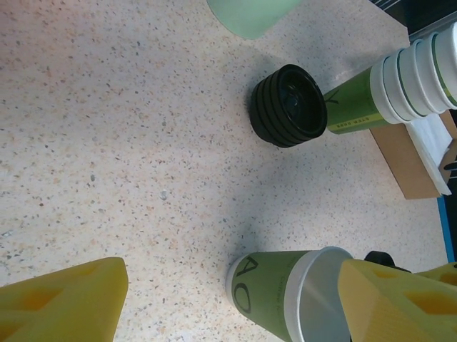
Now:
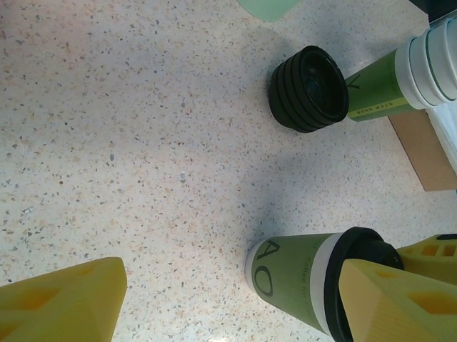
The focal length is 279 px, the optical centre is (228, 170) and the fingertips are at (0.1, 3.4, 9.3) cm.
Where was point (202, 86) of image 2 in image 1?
[183, 105]
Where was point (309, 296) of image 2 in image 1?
[283, 315]
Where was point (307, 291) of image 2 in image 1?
[281, 310]
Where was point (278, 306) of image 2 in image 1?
[257, 322]
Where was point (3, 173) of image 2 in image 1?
out of view
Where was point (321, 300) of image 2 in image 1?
[295, 318]
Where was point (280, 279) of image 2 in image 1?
[257, 297]
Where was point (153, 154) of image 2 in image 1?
[134, 174]
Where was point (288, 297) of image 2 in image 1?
[264, 315]
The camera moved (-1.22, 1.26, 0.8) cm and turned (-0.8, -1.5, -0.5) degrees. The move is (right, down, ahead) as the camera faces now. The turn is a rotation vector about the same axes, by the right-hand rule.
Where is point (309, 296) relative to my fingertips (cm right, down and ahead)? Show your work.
Match in image 1: (283, 315)
Lens distortion: small
With the camera's turn undone = (283, 315) rotated by (0.8, 1.5, 0.5) degrees = (289, 311)
Parallax in x = 289 − 309 = -20 px
Pixels from centre = 289 − 228 = 61 px
Depth = (focal length × move right − pixels from centre × move ahead) / parallax = (279 × (-1.22) − 61 × 0.8) / (-20) = (-340.38 − 48.8) / (-20) = -389.18 / (-20) = 19.5 cm
Right of the camera = (x − centre x) × depth / focal length = (309 − 228) × 19.5 / 279 = 5.7 cm
Down from the camera = (y − centre y) × depth / focal length = (296 − 170) × 19.5 / 279 = 8.8 cm
From the fingertips = (right, down, depth) − fingertips = (5.7, 8.8, 19.5) − (0.1, 3.4, 9.3) = (5.6, 5.4, 10.2) cm
Between the fingers? no
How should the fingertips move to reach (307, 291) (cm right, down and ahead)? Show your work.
Match in image 1: (281, 310)
Lens distortion: small
With the camera's turn undone = (281, 310) rotated by (0.8, 1.5, 0.5) degrees = (287, 306)
Parallax in x = 287 − 307 = -20 px
Pixels from centre = 287 − 228 = 59 px
Depth = (focal length × move right − pixels from centre × move ahead) / parallax = (279 × (-1.22) − 59 × 0.8) / (-20) = (-340.38 − 47.2) / (-20) = -387.58 / (-20) = 19.4 cm
Right of the camera = (x − centre x) × depth / focal length = (307 − 228) × 19.4 / 279 = 5.5 cm
Down from the camera = (y − centre y) × depth / focal length = (291 − 170) × 19.4 / 279 = 8.4 cm
From the fingertips = (right, down, depth) − fingertips = (5.5, 8.4, 19.4) − (0.1, 3.4, 9.3) = (5.4, 5.0, 10.1) cm
Between the fingers? no
